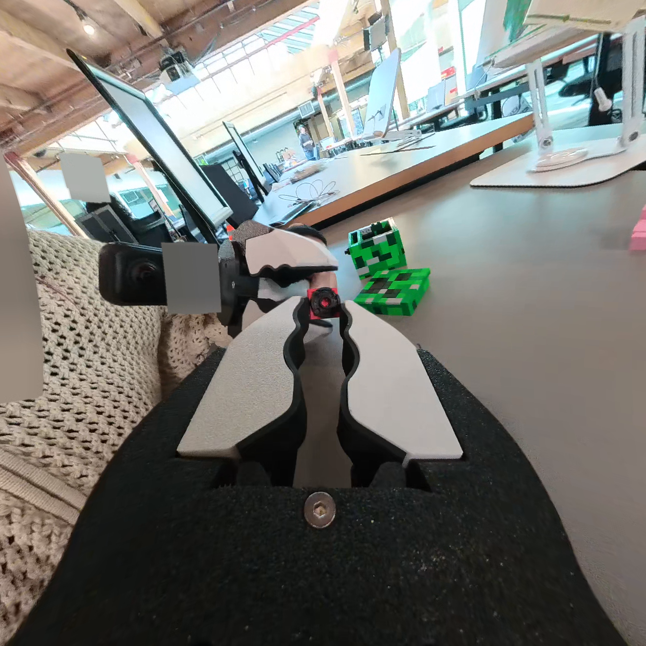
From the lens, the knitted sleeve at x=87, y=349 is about 21.8 centimetres away.
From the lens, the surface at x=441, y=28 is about 488.0 centimetres away.
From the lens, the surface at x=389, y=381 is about 8.1 centimetres away.
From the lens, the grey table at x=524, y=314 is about 21.5 centimetres away.
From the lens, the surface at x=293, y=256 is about 15.4 centimetres away.
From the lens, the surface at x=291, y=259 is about 15.6 centimetres away.
